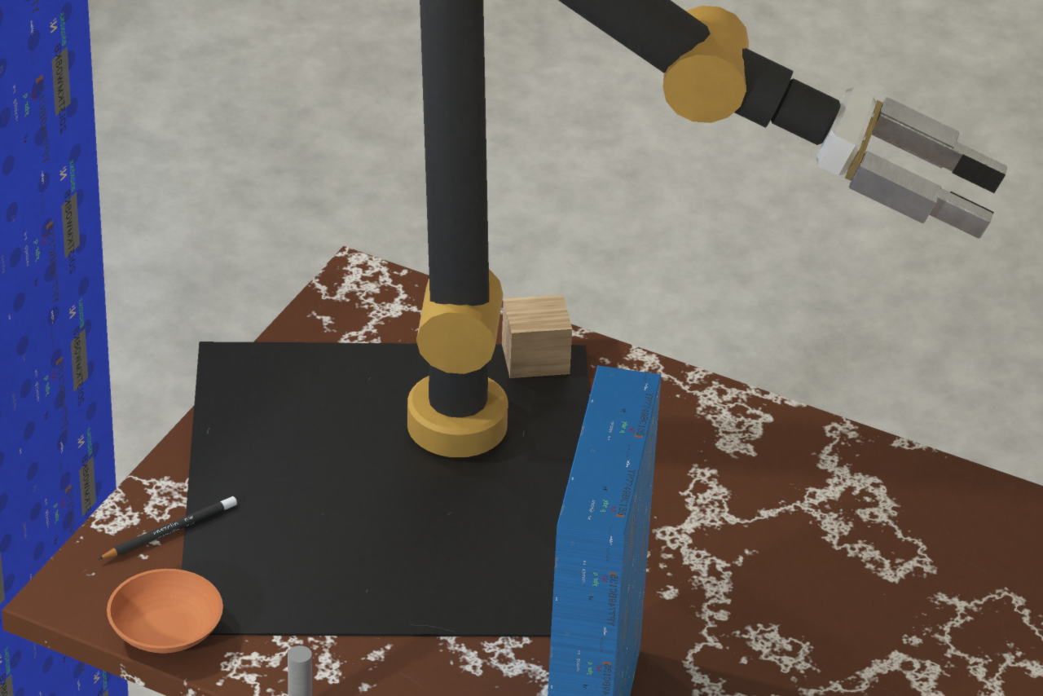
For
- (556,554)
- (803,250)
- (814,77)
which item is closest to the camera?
(556,554)

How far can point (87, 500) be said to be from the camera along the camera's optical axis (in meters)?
3.61

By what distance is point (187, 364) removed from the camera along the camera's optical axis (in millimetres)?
4532

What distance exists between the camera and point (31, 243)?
331.5cm

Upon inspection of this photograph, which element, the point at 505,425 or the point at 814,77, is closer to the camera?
the point at 505,425

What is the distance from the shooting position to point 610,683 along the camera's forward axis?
2.59 m

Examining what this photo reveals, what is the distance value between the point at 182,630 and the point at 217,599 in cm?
4.0

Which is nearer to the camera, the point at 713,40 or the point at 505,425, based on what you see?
the point at 713,40

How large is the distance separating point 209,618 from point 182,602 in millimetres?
36

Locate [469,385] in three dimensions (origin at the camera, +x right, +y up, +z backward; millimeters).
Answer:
(-47, -34, -2994)

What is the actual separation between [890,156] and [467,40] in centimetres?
229.0

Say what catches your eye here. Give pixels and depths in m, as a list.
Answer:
- pen (170, 527): 2.926 m
- block (536, 336): 3.089 m

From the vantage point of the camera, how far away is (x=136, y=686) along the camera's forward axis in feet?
13.27

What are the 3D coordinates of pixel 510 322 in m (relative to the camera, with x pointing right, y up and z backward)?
(-0.010, 0.024, -3.094)

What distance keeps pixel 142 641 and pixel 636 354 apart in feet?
1.98

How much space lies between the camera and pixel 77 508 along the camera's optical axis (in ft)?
11.80

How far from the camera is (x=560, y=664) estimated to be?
2.59m

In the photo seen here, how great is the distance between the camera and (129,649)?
110.99 inches
